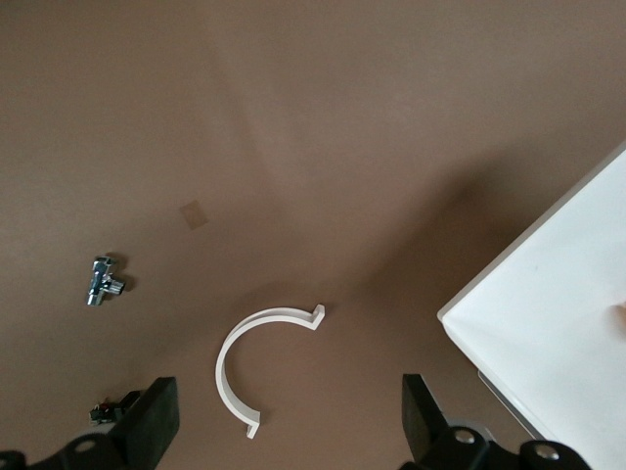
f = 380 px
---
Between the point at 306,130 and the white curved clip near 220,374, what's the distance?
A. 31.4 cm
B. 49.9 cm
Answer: A
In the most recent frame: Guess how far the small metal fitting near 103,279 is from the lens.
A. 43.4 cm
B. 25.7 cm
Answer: A
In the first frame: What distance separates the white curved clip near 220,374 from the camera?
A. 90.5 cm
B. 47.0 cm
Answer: B
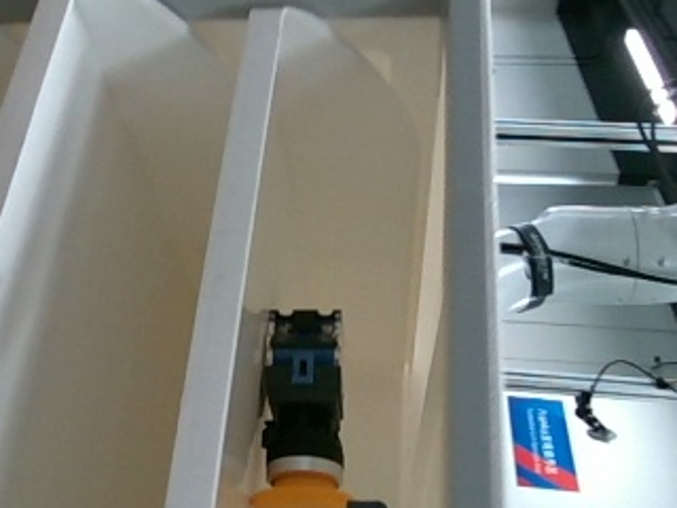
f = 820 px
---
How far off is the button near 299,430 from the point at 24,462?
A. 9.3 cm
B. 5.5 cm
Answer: A
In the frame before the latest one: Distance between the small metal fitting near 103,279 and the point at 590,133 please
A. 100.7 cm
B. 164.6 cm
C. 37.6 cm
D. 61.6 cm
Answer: D
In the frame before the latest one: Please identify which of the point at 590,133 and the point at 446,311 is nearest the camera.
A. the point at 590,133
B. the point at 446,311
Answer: B
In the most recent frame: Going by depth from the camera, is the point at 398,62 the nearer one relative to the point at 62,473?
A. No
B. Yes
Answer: A
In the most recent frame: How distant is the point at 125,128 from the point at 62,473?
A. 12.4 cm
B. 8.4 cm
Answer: A
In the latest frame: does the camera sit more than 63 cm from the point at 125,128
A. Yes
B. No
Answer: B
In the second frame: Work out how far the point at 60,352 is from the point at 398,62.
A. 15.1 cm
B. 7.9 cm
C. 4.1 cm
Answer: A
